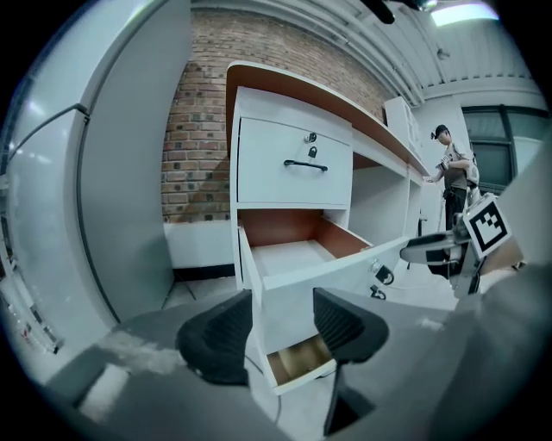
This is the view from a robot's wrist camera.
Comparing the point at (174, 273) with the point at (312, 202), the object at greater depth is the point at (174, 273).
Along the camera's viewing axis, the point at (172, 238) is 24 in out.
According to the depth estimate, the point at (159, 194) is 21 in from the camera.
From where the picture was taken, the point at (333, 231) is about 15 in away.
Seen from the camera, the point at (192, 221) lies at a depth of 26 in.
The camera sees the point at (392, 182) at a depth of 23 in.
